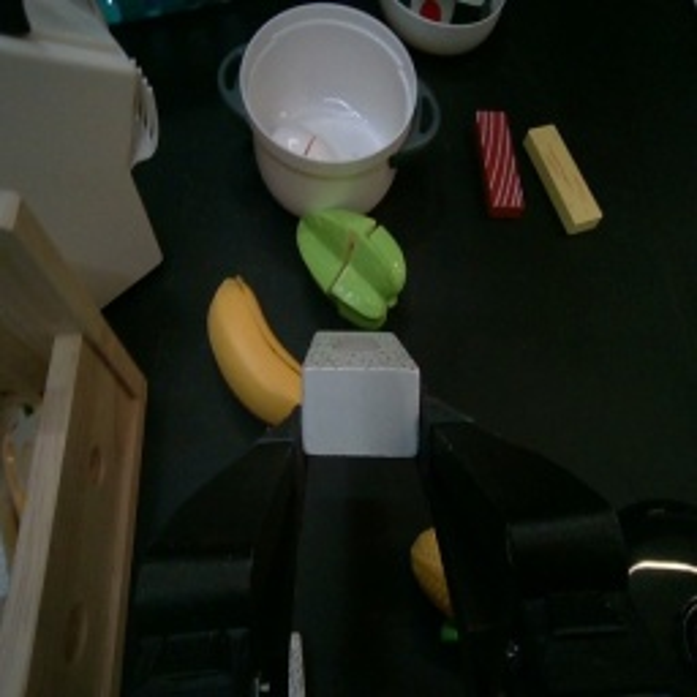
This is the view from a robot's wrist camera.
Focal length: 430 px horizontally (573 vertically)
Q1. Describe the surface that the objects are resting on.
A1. The objects are resting on a dark, black surface.

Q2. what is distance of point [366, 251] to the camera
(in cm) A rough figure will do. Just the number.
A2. 26

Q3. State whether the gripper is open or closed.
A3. The gripper is partly closed, with a grey block between its fingers.

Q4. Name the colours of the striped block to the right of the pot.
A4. Red and white

